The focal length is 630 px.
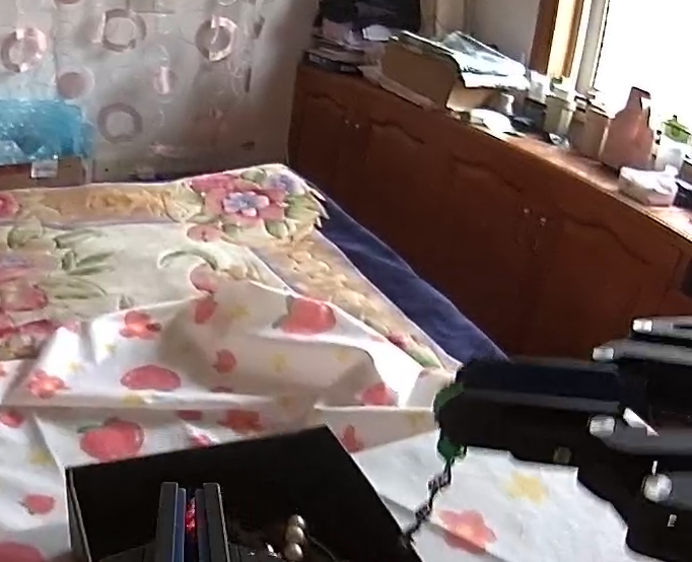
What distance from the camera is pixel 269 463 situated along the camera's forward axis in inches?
11.19

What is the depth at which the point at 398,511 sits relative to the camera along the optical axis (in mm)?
334

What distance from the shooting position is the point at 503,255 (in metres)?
1.65

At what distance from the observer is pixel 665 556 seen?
0.12m

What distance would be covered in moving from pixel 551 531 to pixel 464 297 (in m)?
1.45

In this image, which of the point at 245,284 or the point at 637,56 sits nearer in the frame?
the point at 245,284

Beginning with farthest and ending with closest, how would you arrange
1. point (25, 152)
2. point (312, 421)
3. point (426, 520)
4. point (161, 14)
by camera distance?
point (161, 14)
point (25, 152)
point (312, 421)
point (426, 520)

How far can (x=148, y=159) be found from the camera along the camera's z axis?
6.699ft

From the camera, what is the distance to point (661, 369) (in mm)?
185

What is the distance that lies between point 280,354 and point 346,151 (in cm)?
142.4

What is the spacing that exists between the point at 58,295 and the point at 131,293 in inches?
4.86

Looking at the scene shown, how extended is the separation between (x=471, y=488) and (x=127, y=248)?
3.032 ft

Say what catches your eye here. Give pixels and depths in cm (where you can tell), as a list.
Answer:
- floral quilt (9,277): 95.9 cm
- silver chain (429,503)
- black jewelry box (319,470): 29.3 cm
- wooden counter (547,206): 152.5 cm

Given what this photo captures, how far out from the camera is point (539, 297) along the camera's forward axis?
1570 millimetres

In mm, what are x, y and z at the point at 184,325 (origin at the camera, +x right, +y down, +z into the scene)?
(-243, 66, 915)

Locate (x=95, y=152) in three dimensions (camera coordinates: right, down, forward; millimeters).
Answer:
(-813, -445, 1935)

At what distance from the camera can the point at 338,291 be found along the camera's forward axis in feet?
3.78

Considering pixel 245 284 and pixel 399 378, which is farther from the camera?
pixel 245 284
